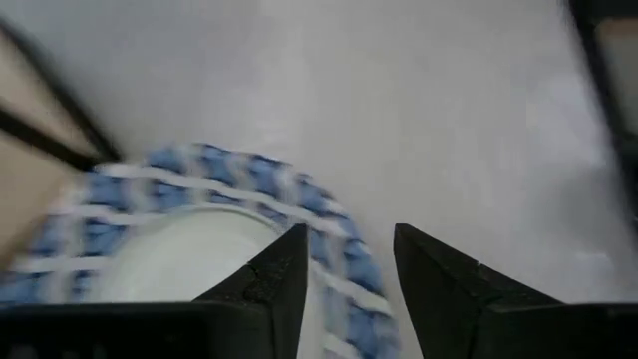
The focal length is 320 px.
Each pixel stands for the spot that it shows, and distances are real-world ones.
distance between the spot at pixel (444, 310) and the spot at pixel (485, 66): 21.6cm
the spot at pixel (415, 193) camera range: 20.2cm
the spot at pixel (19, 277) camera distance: 14.9cm
